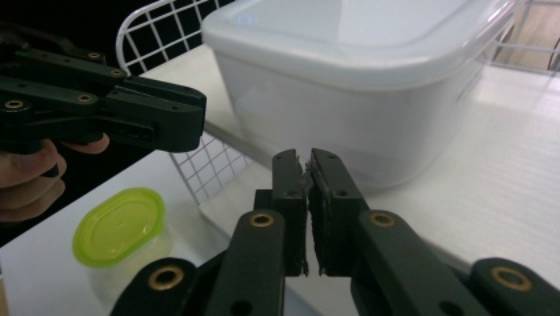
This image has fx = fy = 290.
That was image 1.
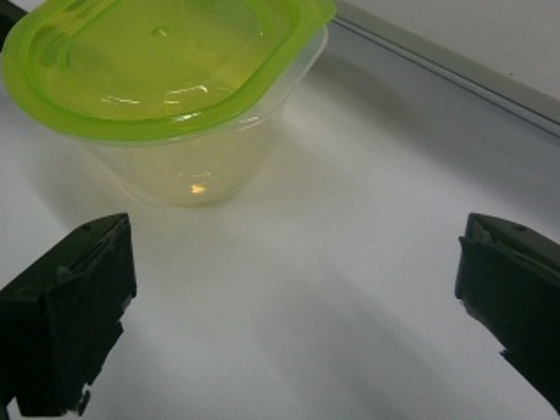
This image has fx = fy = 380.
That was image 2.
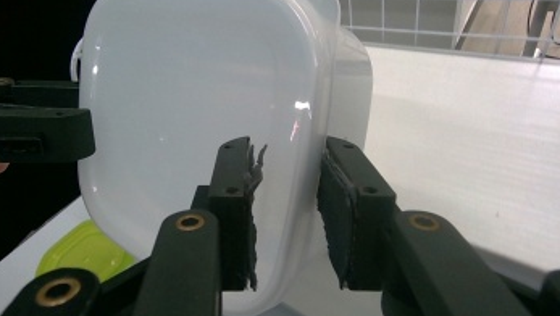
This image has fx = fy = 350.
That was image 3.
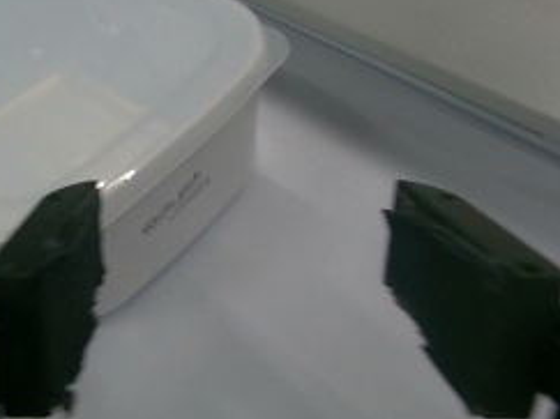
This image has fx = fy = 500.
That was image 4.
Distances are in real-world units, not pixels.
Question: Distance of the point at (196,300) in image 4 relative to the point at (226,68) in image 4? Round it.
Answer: 3 inches

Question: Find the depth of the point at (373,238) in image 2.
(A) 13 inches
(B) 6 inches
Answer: (B)

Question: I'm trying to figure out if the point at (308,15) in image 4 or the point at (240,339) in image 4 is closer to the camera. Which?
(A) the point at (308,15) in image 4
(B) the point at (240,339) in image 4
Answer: (B)

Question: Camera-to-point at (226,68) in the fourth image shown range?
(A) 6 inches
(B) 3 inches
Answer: (A)

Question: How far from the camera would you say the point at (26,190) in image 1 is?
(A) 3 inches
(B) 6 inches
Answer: (B)

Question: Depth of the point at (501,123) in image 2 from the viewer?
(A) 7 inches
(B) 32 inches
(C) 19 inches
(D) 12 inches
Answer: (A)

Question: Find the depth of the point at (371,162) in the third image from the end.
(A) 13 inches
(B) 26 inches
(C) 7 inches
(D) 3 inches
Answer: (C)

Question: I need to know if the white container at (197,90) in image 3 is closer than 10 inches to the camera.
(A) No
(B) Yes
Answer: (B)

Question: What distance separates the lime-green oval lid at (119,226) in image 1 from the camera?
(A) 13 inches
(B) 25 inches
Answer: (A)

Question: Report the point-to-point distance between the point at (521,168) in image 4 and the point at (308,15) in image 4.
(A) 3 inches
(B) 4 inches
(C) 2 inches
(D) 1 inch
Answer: (B)

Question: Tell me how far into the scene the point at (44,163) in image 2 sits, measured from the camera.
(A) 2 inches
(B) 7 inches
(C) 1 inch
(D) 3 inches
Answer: (B)

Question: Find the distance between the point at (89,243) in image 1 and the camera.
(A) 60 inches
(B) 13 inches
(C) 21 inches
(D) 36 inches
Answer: (B)

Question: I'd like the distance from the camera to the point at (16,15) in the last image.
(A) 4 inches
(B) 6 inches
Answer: (B)

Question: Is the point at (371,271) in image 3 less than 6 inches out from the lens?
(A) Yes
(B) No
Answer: (A)

